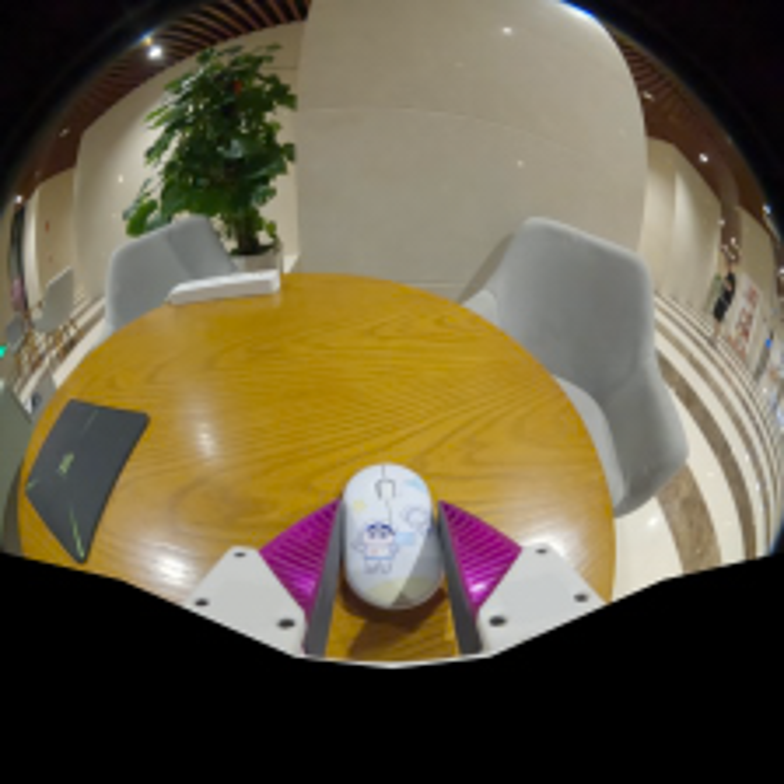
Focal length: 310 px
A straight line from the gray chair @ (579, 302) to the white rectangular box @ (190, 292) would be 1005 millimeters long.
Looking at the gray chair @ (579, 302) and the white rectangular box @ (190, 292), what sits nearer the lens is the white rectangular box.
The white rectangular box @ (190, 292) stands 29 millimeters high.
